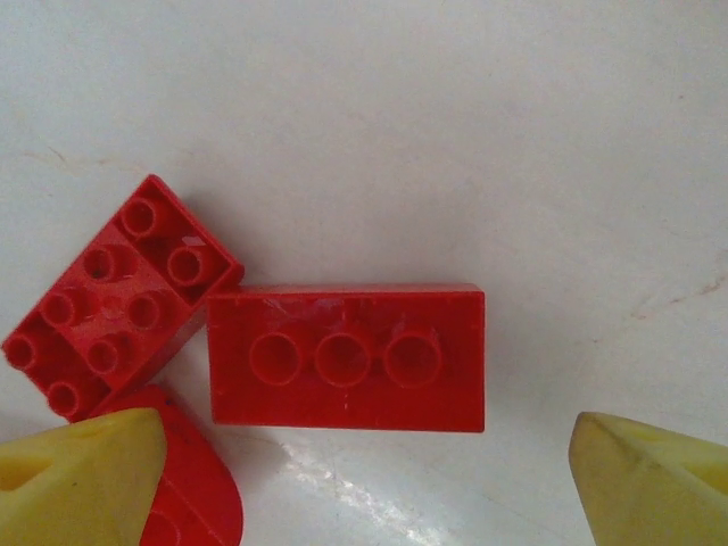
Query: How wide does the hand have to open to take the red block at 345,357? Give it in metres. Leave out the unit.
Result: 0.033
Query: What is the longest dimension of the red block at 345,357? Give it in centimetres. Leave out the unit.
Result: 6.3
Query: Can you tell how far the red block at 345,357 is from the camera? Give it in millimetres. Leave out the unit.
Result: 103
